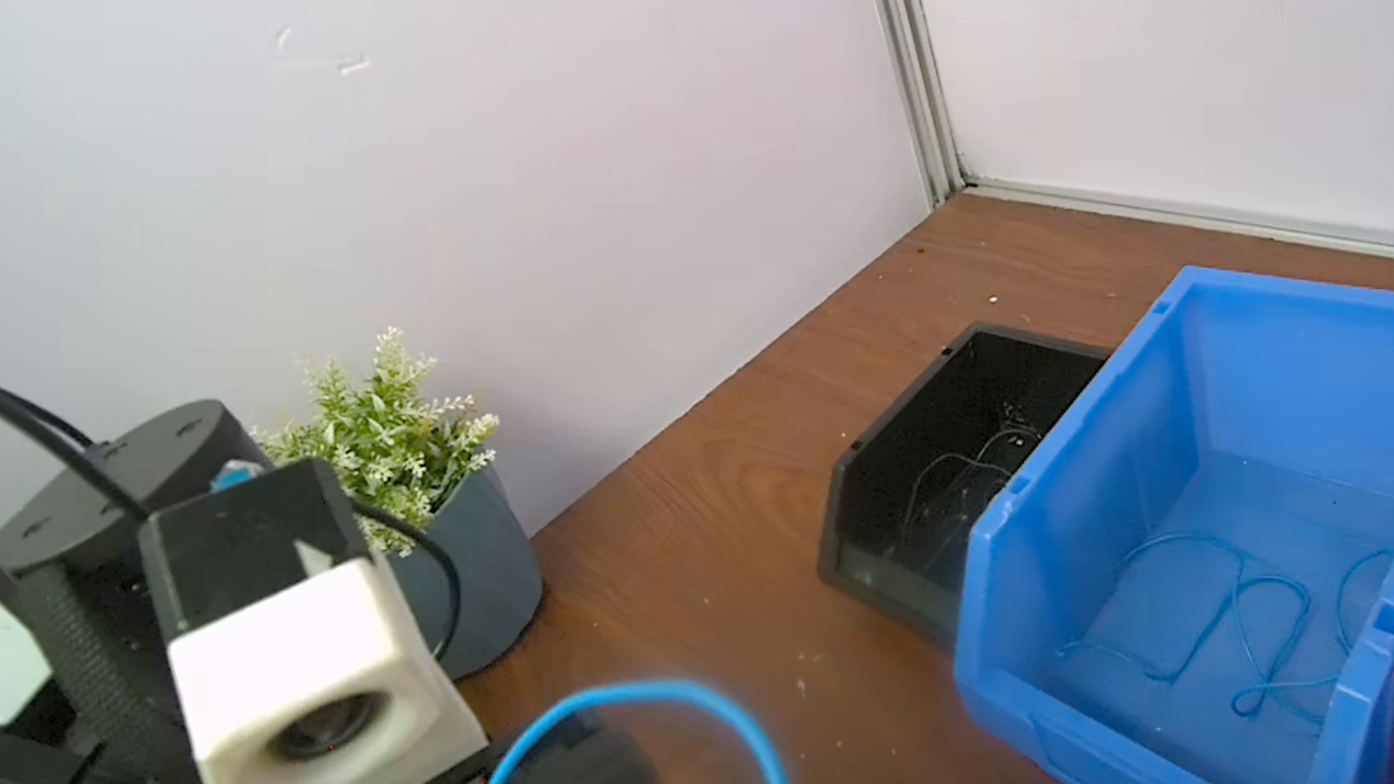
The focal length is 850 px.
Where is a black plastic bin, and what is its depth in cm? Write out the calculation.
Pixel: (930, 463)
Opposite edges: (867, 602), (1016, 330)
Span in pixels = sqrt((1016 - 867)**2 + (602 - 330)**2) = 310 px
Physical span ~ 18.7 cm
Distance = focal length * physical span / span in pixels = 850 * 18.7 / 310 = 51.3 cm
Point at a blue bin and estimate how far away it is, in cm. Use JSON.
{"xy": [1217, 554], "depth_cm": 46.5}
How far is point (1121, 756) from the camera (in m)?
0.342
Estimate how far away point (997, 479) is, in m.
0.567
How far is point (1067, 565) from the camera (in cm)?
42.7
